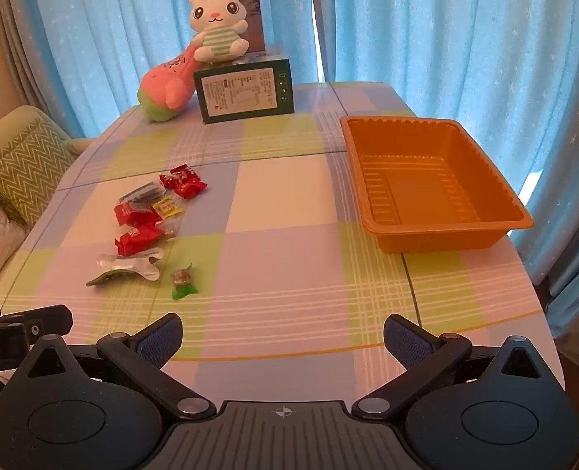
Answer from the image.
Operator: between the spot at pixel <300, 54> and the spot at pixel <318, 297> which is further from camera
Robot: spot at pixel <300, 54>
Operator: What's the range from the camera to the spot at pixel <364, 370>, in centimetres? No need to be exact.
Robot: 26
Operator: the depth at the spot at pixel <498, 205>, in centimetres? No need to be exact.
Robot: 34
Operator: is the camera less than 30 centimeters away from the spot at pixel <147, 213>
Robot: No.
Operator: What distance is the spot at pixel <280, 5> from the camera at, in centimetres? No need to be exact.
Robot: 68
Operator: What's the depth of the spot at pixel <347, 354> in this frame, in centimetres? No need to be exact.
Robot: 27
